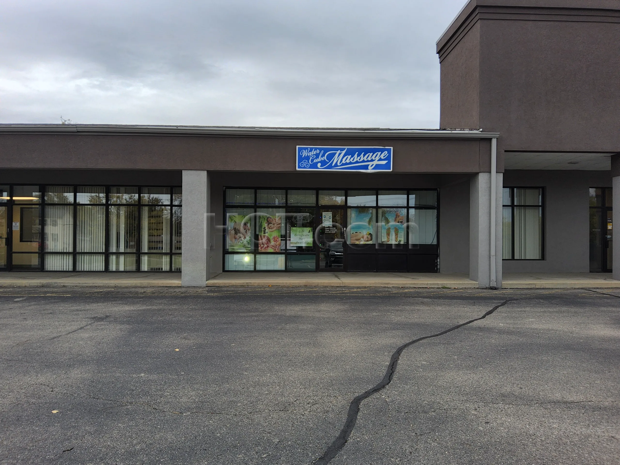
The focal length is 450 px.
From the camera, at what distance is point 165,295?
39.0ft

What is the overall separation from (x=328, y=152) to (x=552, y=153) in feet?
22.5

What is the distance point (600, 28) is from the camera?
13.6 m

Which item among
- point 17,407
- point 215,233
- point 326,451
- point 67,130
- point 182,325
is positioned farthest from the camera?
point 215,233

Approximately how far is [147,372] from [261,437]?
2.27 metres

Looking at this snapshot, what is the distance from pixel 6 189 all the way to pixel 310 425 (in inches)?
642

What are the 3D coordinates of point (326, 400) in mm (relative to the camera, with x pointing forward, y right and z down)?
(4625, 169, 1713)

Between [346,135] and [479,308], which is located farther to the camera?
[346,135]

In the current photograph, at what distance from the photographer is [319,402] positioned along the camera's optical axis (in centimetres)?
460

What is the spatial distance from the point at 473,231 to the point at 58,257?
1411 cm

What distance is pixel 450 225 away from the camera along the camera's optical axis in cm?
1658

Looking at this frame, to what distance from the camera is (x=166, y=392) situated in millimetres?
4840

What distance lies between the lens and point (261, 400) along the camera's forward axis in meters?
4.65

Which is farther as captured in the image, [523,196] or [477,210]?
[523,196]

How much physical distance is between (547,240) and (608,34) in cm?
688

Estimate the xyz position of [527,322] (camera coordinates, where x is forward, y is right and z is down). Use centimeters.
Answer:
(857, 411, 169)

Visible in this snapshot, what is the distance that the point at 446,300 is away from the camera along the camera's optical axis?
11094mm

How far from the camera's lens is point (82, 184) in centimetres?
1606

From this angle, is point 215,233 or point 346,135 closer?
point 346,135

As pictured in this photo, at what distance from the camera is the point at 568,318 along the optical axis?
29.2 feet

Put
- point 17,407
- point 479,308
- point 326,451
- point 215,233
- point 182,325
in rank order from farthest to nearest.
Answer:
point 215,233
point 479,308
point 182,325
point 17,407
point 326,451

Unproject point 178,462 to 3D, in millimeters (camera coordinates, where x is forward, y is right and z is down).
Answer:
(3459, -999, 1751)

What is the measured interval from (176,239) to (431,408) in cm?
1336
